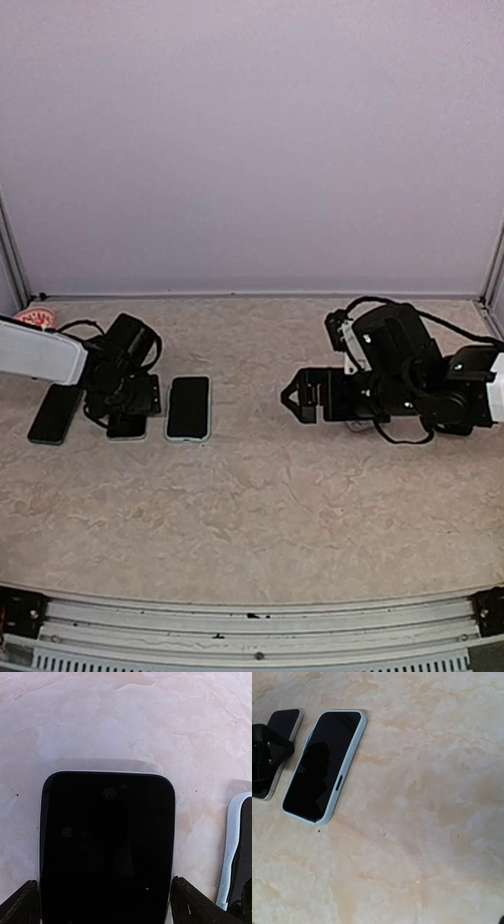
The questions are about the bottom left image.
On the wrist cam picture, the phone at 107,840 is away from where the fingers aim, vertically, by 1 inch up.
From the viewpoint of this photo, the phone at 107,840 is 4 inches away.
